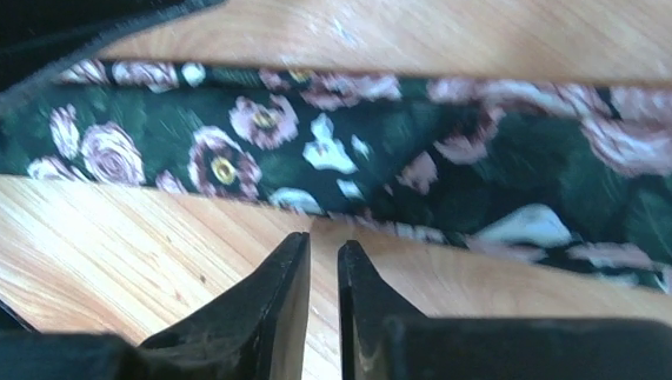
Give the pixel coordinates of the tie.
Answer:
(507,140)

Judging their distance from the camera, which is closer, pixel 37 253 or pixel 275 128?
pixel 275 128

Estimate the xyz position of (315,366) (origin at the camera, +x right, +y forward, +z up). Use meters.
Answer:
(-0.007, 0.178, -0.062)

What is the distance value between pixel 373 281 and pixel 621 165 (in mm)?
57

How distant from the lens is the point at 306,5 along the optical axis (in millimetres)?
127

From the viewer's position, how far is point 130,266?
0.192m

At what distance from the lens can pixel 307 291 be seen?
0.511 ft

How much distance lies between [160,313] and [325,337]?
69mm

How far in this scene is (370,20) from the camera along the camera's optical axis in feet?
0.402

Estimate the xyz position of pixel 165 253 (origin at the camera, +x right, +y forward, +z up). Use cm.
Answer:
(-6.1, 18.2, -2.3)

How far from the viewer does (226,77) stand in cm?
13.8

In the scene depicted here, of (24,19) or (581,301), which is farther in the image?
(581,301)

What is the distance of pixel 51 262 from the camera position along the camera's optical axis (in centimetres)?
20.8

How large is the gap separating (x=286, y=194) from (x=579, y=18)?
0.266 ft

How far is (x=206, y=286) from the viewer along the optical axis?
181 millimetres

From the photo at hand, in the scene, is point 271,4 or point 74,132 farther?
point 74,132

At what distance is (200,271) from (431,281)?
0.269 feet

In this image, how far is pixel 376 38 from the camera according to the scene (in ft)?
0.406
